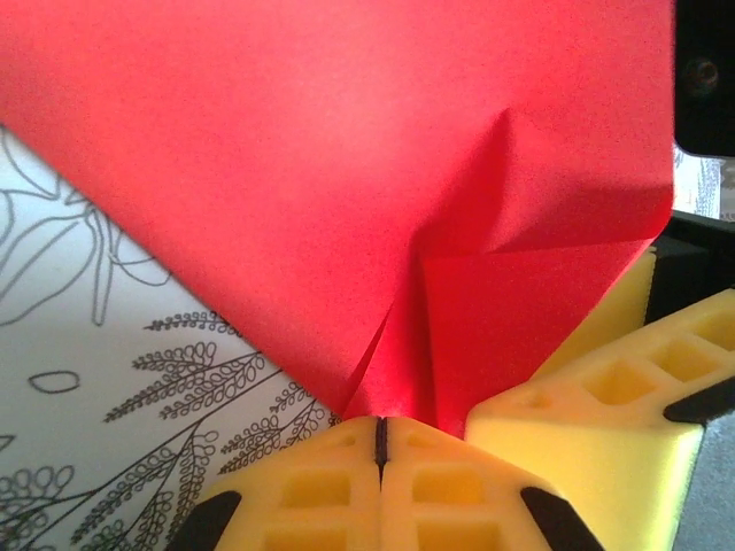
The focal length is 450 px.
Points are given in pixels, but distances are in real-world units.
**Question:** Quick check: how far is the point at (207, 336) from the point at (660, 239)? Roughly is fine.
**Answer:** 5 inches

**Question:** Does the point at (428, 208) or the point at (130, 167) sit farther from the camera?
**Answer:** The point at (428, 208)

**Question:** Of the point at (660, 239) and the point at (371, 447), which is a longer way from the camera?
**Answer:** The point at (660, 239)

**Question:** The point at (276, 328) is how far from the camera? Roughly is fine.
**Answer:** 3 inches

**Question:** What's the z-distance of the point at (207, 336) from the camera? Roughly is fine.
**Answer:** 3 inches

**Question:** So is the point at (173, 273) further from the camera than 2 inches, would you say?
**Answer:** Yes

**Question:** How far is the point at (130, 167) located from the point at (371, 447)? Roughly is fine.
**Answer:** 2 inches

